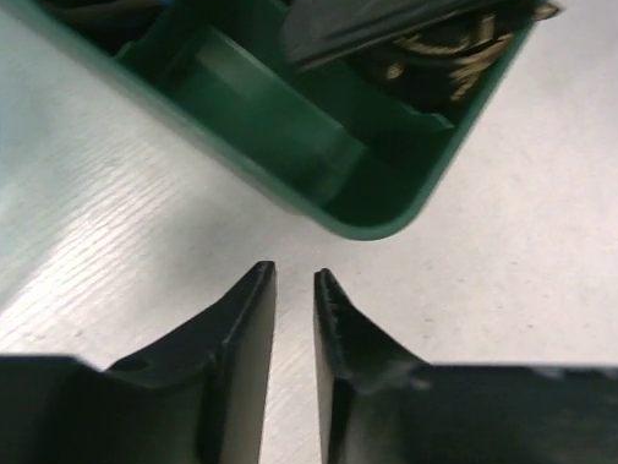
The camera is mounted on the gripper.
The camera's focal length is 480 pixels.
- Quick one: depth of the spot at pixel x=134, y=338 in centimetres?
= 23.6
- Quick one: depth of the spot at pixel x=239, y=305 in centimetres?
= 10.6
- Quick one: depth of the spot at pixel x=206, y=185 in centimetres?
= 24.4
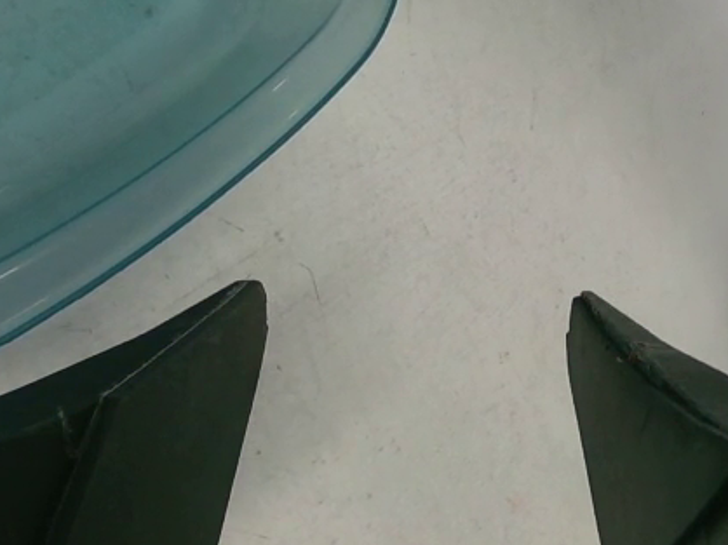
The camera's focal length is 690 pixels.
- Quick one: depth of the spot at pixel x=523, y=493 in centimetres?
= 37.1
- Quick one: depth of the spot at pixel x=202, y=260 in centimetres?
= 27.0
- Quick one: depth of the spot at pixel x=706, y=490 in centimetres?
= 7.0
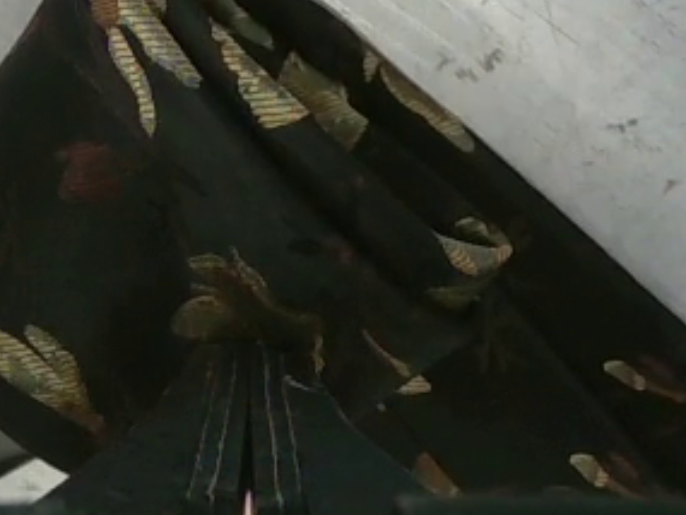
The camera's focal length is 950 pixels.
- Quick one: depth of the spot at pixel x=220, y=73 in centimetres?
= 12.5
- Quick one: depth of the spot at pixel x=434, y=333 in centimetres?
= 14.3
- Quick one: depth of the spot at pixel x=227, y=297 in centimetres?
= 13.5
